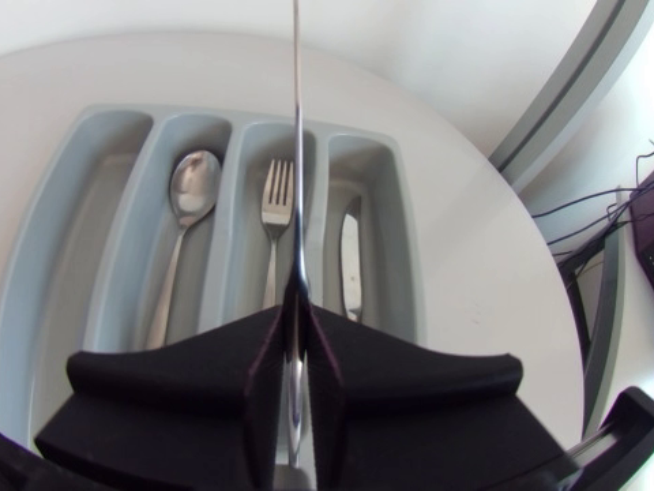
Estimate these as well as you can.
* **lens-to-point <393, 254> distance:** 22.2 cm
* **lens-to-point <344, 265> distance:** 24.5 cm
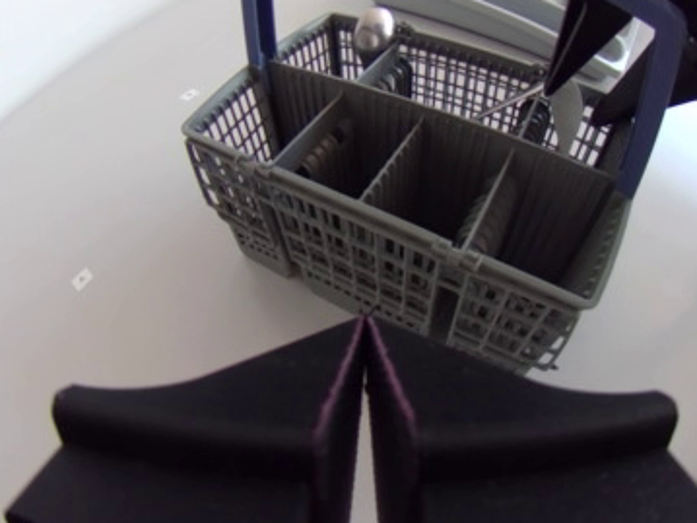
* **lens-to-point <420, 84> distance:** 26.6 cm
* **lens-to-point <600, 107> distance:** 20.9 cm
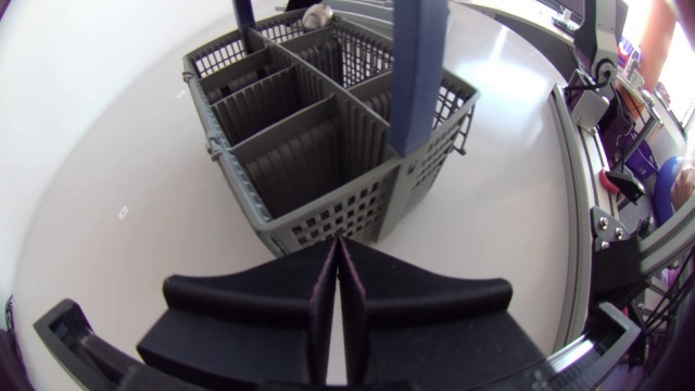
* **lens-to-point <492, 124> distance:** 28.1 cm
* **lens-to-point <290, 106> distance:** 21.1 cm
